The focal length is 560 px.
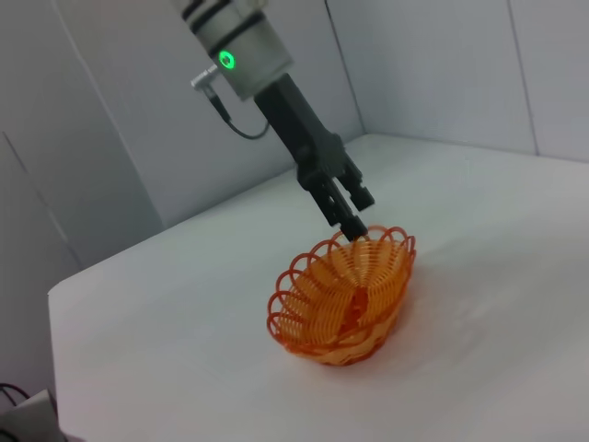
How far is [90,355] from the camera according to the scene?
2.005ft

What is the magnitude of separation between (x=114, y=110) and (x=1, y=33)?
0.339 m

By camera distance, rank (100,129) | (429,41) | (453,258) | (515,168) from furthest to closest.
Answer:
(100,129) → (429,41) → (515,168) → (453,258)

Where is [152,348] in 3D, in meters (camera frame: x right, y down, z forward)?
(-0.152, 0.130, 0.576)

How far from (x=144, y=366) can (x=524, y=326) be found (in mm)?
350

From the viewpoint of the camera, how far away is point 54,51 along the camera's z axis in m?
1.061

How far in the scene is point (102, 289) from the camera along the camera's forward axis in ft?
2.552

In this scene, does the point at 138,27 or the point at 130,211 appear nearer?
the point at 138,27

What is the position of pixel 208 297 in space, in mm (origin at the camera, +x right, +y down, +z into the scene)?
(-105, 86, 636)

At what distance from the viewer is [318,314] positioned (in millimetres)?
512

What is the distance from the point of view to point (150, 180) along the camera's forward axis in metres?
0.912

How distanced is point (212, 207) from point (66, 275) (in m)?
0.491

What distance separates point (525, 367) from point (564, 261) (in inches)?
5.25

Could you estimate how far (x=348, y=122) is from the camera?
1035 mm

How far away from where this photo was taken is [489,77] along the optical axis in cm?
69.8

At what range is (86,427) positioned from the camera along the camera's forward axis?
48.8 centimetres

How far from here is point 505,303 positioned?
0.443m

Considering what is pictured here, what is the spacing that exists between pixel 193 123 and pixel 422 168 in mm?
384

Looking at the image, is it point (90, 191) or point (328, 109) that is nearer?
point (328, 109)

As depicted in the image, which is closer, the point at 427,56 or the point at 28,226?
the point at 427,56

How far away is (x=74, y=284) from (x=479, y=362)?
642 millimetres

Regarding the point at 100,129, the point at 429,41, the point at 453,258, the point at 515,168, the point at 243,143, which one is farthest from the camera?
the point at 100,129

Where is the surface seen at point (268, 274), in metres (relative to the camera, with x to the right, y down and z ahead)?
(-0.037, 0.060, 0.638)
